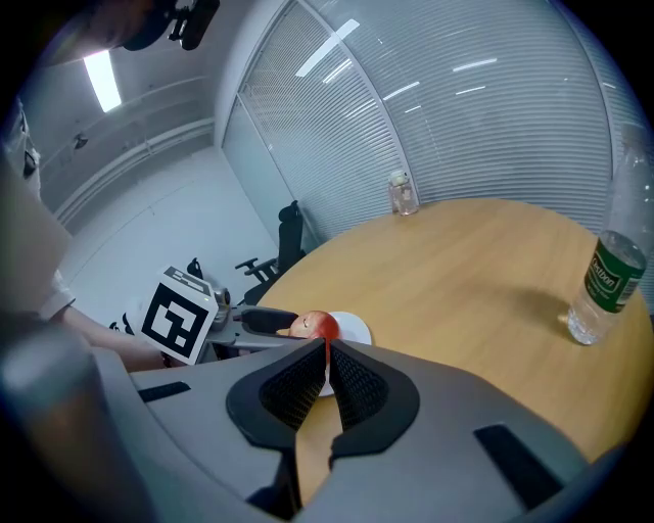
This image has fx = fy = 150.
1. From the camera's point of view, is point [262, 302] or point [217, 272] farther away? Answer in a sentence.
Seen from the camera, of point [217, 272] and point [262, 302] the further one is point [217, 272].
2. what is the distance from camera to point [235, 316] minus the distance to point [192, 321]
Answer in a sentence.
Taking point [192, 321] as the reference, point [235, 316] is farther away by 0.079m.
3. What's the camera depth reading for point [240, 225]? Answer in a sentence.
Point [240, 225] sits 2.106m from the camera.
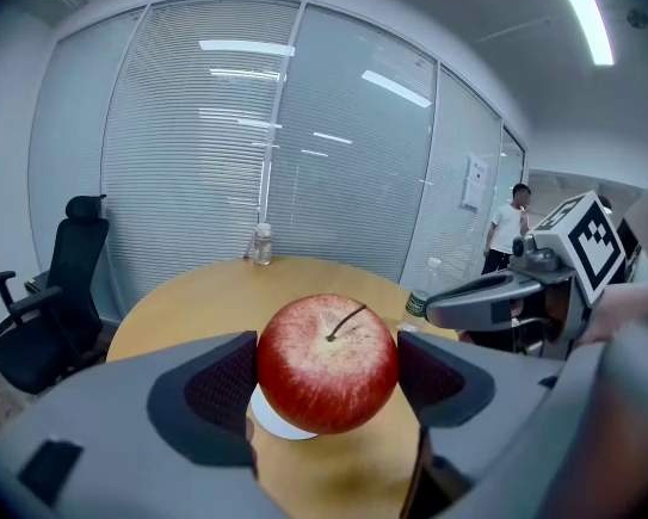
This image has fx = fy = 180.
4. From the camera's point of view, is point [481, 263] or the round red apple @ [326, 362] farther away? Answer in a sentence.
Seen from the camera, of the round red apple @ [326, 362] and point [481, 263] the further one is point [481, 263].
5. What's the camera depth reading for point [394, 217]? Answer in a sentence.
Point [394, 217] sits 1.175m from the camera.
